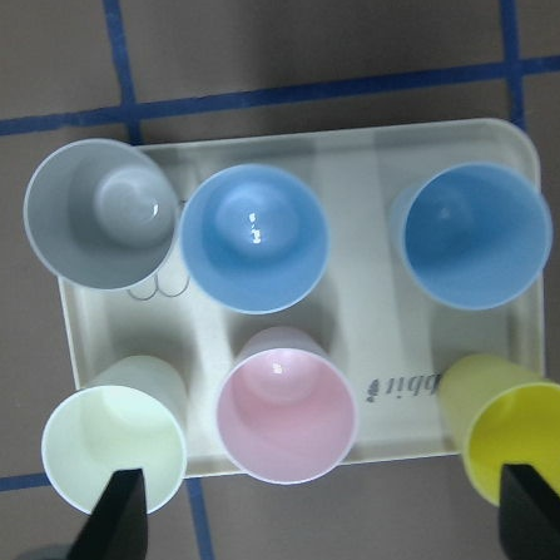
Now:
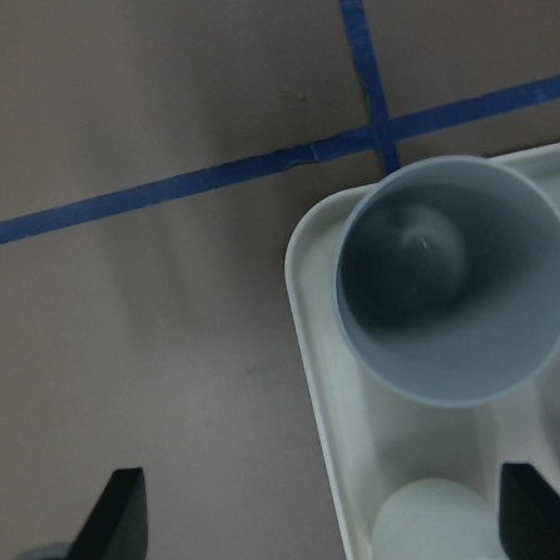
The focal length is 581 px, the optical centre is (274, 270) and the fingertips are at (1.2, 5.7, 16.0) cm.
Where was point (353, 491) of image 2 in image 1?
[91, 358]
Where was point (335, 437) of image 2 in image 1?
[79, 322]
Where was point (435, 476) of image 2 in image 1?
[151, 355]
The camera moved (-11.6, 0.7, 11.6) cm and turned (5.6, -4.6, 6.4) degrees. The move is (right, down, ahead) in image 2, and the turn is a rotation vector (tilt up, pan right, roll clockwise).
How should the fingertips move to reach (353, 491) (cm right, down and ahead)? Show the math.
Match in image 1: (91, 358)
Lens distortion: small
With the camera's turn undone = (91, 358) rotated by (-5.6, 4.6, -6.4) degrees = (152, 432)
Disparity in x = 152 - 353 = -201 px
Pixels from centre = 152 - 274 = -122 px
Depth = (focal length * move right - pixels from centre * move ahead) / disparity = (581 * (-11.6) - (-122) * 11.6) / (-201) = (-6739.6 - (-1415.2)) / (-201) = -5324.4 / (-201) = 26.5 cm
Right of the camera = (x - centre x) * depth / focal length = (353 - 274) * 26.5 / 581 = 3.6 cm
Down from the camera = (y - centre y) * depth / focal length = (491 - 270) * 26.5 / 581 = 10.1 cm
From the fingertips = (right, down, depth) - fingertips = (3.6, 10.1, 26.5) - (1.2, 5.7, 16.0) = (2.4, 4.4, 10.5) cm
Would the fingertips close on that exact spot? no
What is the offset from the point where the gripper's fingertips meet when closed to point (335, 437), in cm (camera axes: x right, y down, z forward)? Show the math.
Match in image 1: (79, 322)
Lens distortion: small
With the camera's turn undone = (79, 322) rotated by (-5.6, 4.6, -6.4) degrees = (137, 397)
Disparity in x = 137 - 335 = -198 px
Pixels from centre = 137 - 274 = -137 px
Depth = (focal length * move right - pixels from centre * move ahead) / disparity = (581 * (-11.6) - (-137) * 11.6) / (-198) = (-6739.6 - (-1589.2)) / (-198) = -5150.4 / (-198) = 26.0 cm
Right of the camera = (x - centre x) * depth / focal length = (335 - 274) * 26.0 / 581 = 2.7 cm
Down from the camera = (y - centre y) * depth / focal length = (437 - 270) * 26.0 / 581 = 7.5 cm
From the fingertips = (right, down, depth) - fingertips = (2.7, 7.5, 26.0) - (1.2, 5.7, 16.0) = (1.5, 1.8, 10.0) cm
Would the fingertips close on that exact spot? no
